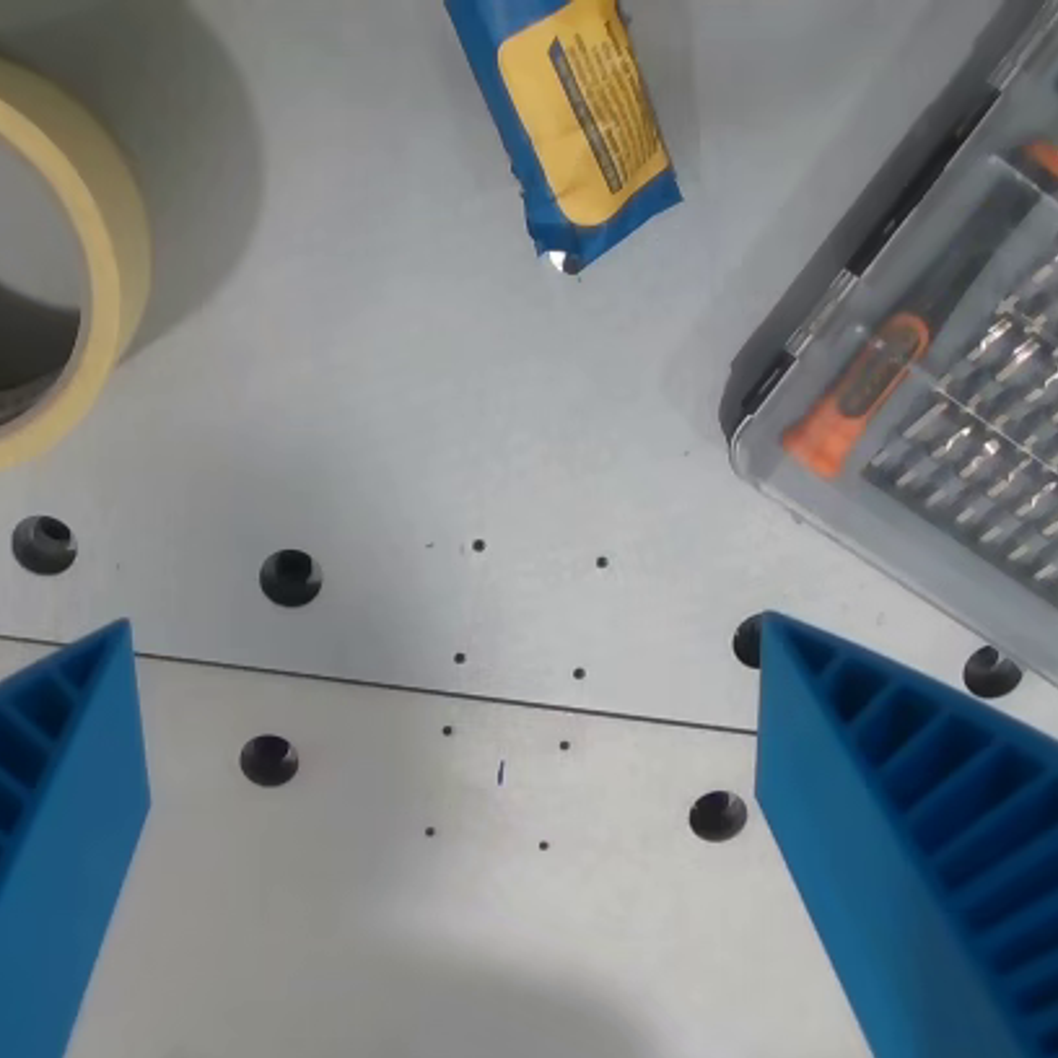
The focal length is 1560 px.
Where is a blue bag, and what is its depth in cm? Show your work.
Position in the image: (571, 125)
Opposite edges: (503, 138), (644, 85)
Size in the image = √((644 - 503)² + (138 - 85)²) = 151 px
Real size ≈ 3.5 cm
Distance from the camera = focal length × real size / size in the image = 1560 × 3.5 / 151 = 36.2 cm
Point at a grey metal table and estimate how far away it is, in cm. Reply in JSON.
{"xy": [452, 468], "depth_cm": 44.0}
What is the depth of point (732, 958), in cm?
50.8
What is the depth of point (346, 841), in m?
0.489
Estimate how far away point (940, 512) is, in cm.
42.9
